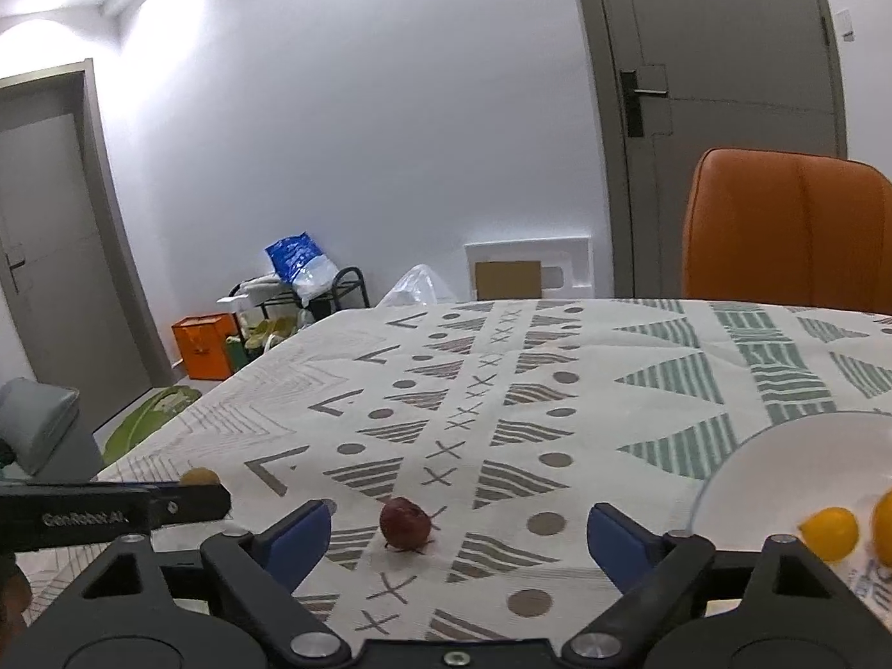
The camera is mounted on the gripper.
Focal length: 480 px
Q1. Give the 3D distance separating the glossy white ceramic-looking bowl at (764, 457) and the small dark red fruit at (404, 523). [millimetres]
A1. 169mm.

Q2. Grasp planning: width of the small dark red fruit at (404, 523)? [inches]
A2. 1.0in.

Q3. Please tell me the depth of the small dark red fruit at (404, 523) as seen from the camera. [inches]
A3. 8.5in.

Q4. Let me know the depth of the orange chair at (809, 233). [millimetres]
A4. 550mm.

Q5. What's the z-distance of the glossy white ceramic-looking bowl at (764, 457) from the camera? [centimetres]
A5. 18.1cm.

